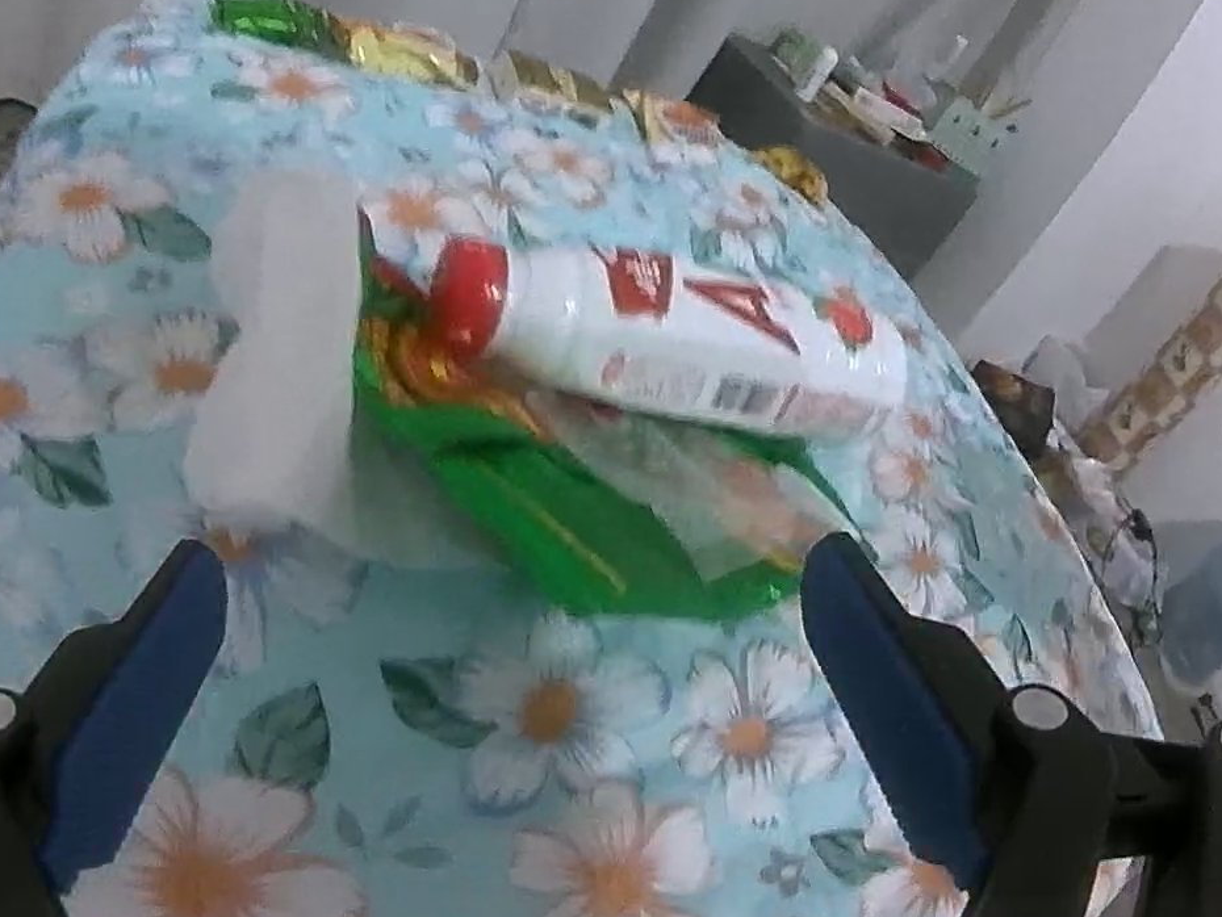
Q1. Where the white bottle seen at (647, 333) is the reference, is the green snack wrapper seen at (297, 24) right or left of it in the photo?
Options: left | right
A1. left

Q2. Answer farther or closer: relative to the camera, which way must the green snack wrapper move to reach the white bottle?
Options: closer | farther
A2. closer

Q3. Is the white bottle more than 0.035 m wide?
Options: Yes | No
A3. Yes

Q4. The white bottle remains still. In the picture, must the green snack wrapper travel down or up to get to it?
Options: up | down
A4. down

